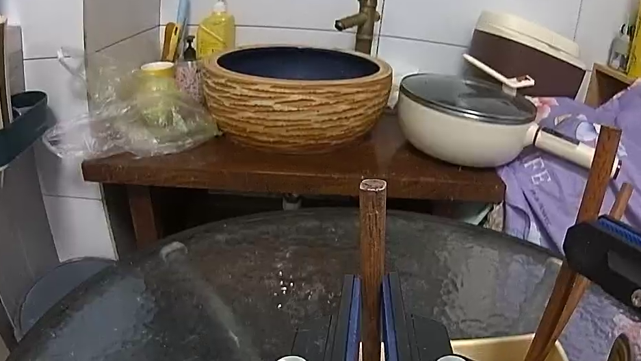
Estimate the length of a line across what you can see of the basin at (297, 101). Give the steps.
Physical size ≈ 35.6 cm
Edge pixels: (202, 99), (388, 99)
Size in pixels = 388 − 202 = 186 px
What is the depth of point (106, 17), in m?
0.664
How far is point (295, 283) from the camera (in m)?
0.463
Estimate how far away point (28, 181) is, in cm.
65.3
